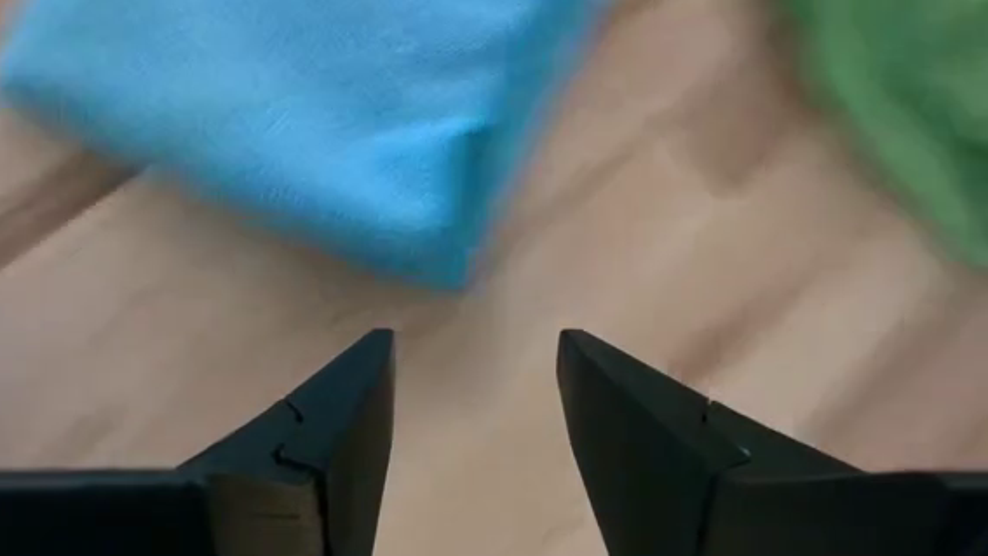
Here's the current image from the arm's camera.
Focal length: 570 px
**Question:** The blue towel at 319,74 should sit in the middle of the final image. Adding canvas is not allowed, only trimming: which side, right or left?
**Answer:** right

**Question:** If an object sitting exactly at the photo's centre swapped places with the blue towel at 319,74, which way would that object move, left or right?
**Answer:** left

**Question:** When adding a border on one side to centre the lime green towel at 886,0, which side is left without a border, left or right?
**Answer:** left

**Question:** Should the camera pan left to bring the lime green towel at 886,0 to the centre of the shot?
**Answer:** no

